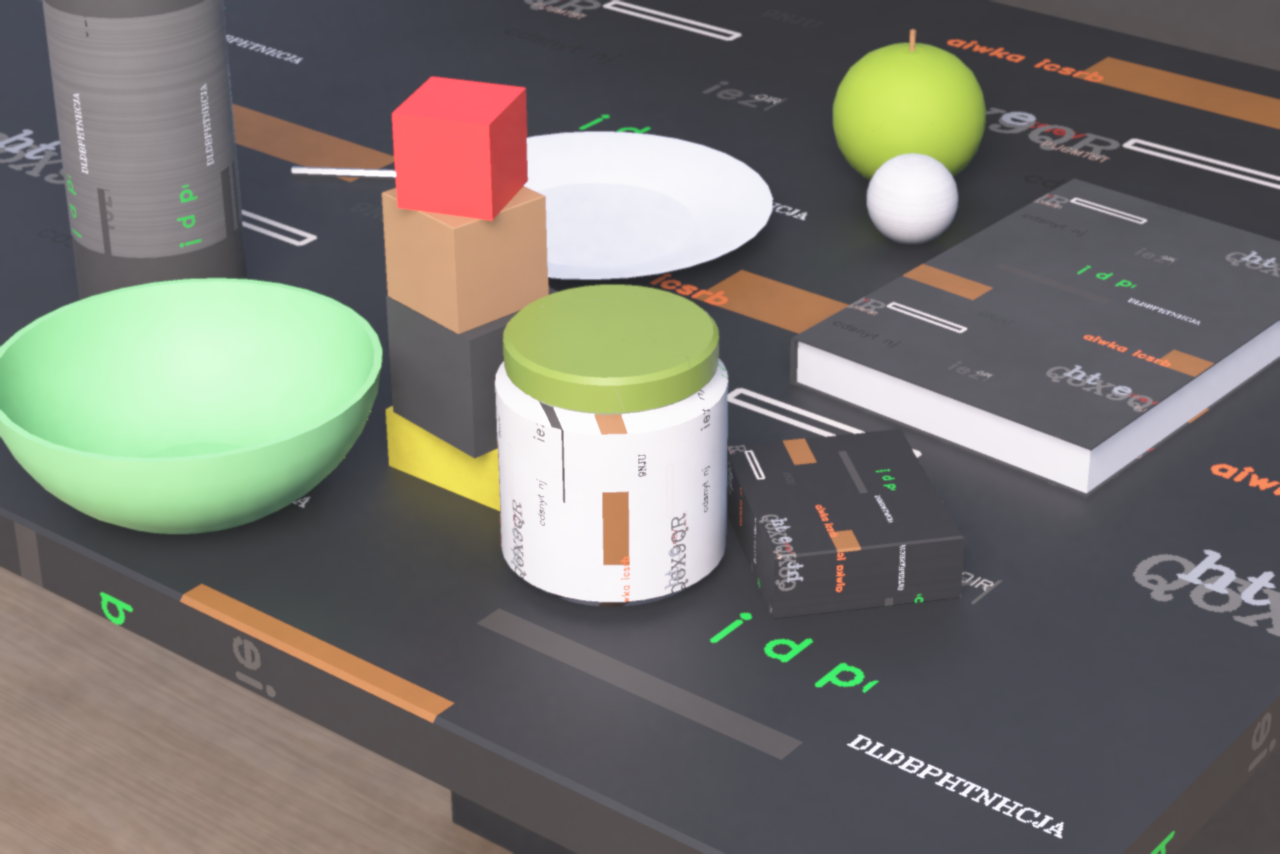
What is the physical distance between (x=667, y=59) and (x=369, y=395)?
1.655ft

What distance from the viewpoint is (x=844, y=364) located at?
1.10 m

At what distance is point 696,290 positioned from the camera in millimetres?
1208

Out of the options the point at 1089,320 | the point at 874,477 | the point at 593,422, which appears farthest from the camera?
the point at 1089,320

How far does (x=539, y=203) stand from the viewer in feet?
3.29

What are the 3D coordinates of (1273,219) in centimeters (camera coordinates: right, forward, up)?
(30.6, 127.1, 10.0)

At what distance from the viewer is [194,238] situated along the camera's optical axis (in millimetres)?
1152

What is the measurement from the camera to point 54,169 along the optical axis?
133.5 centimetres

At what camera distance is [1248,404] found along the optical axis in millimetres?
1109

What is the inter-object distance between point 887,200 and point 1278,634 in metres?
0.34

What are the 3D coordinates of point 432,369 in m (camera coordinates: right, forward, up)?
(-0.081, 1.022, 0.022)

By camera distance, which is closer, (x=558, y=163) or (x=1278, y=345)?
(x=1278, y=345)

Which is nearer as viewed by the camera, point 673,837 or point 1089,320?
point 673,837

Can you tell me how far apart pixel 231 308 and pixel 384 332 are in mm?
97

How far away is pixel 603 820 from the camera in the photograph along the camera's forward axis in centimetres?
87.7

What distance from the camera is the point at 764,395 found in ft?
3.67

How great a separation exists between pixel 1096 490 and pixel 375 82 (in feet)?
1.81
